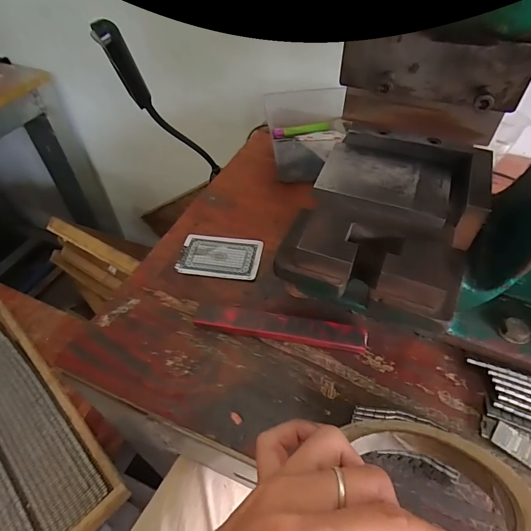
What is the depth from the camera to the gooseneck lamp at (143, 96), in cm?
40.3
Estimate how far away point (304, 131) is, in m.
0.513
